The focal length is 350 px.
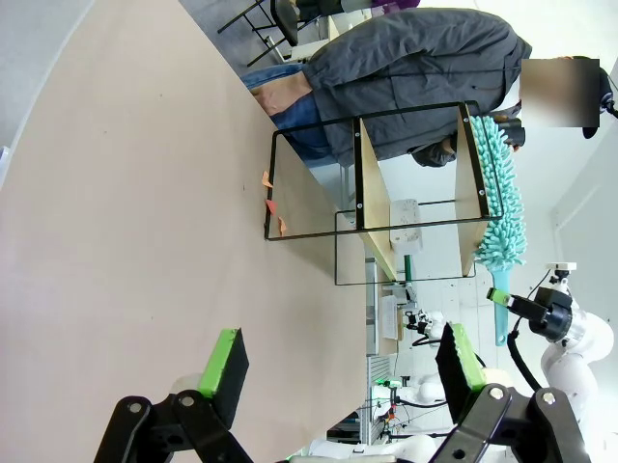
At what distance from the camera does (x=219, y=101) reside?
450mm

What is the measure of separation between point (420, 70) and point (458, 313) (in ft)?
10.626

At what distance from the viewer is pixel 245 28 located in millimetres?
2061

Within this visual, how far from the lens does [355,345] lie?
41.74 inches

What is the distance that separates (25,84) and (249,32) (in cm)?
232.8

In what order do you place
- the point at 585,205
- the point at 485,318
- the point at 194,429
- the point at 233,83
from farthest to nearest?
the point at 485,318, the point at 585,205, the point at 233,83, the point at 194,429

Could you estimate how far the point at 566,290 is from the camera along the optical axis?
535mm

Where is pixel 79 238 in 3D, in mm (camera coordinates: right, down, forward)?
(-183, 2, 237)

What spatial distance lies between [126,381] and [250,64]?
2225mm

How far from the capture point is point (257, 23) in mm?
2174

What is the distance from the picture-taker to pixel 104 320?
25.2 centimetres

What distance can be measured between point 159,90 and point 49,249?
0.213m

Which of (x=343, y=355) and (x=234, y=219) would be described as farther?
(x=343, y=355)

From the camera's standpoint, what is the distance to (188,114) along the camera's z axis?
0.385m

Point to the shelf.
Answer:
[373,192]

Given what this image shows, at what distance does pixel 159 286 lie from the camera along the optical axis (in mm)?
322

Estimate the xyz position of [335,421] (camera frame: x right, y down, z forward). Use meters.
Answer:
(0.068, 0.471, 0.807)

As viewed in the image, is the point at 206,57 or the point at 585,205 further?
the point at 585,205

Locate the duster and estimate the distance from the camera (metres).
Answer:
(496,192), 0.529 metres
